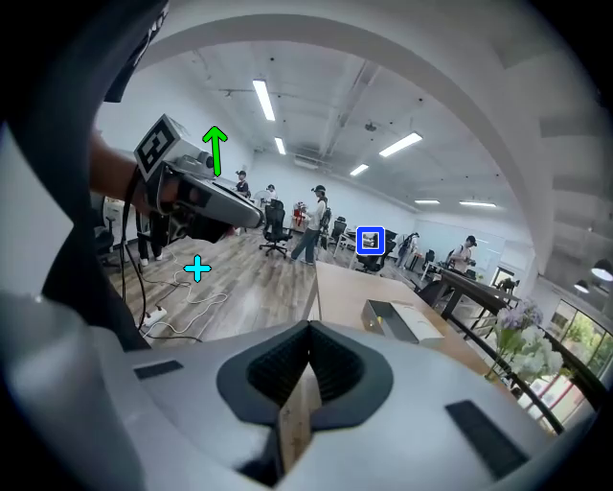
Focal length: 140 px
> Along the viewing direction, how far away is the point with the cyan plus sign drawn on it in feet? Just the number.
5.6
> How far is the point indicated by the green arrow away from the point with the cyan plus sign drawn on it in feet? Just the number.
11.0
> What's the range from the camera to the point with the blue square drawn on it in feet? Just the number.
10.4
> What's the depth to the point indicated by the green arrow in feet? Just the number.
8.2
